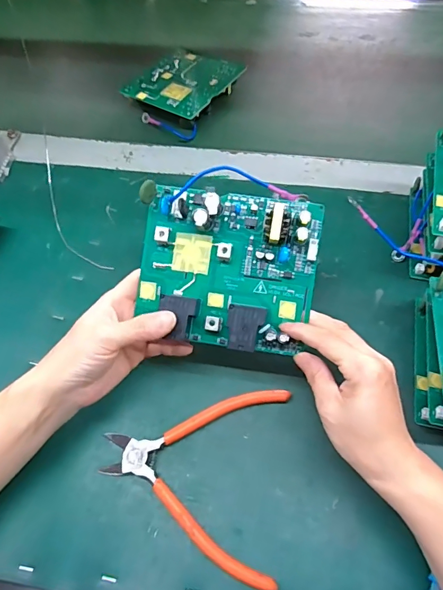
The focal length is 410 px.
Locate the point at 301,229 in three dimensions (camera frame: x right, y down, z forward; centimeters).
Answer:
(5.7, -4.6, 28.7)

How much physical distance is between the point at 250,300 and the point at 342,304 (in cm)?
11.4

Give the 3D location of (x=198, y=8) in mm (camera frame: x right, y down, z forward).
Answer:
(-38, -478, 675)

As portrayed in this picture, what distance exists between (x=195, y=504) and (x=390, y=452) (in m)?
0.143

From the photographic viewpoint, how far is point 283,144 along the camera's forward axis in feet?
1.724

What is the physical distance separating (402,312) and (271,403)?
5.79 inches

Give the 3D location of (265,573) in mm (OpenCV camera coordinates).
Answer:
(30, 186, 271)

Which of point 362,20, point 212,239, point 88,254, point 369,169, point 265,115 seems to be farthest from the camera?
point 362,20

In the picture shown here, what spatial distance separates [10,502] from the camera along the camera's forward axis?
29.2 centimetres

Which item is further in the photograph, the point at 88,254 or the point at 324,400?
the point at 88,254

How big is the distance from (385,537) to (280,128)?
18.09 inches

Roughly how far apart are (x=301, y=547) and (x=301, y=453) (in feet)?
0.202

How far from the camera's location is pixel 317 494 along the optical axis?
0.296 meters

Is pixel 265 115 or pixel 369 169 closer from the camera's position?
pixel 369 169

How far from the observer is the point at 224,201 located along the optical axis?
308 mm

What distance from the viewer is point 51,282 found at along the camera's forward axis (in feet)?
1.314

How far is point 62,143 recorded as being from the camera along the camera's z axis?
18.19 inches

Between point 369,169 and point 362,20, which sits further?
point 362,20

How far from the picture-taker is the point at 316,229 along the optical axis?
0.988ft

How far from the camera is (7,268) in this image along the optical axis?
408 mm

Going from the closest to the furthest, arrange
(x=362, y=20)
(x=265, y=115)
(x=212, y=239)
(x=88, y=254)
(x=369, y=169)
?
(x=212, y=239) → (x=88, y=254) → (x=369, y=169) → (x=265, y=115) → (x=362, y=20)

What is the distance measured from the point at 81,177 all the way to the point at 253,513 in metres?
0.390

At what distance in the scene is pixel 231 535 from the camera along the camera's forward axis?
0.929ft
